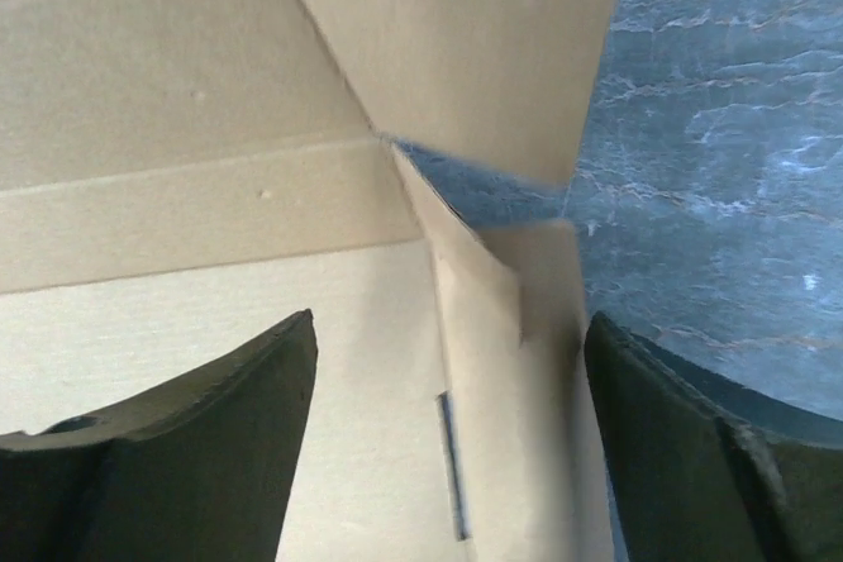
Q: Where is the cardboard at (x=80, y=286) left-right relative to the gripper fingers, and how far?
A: 161 mm left.
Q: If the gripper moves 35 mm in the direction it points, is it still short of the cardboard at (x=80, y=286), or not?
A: Yep.
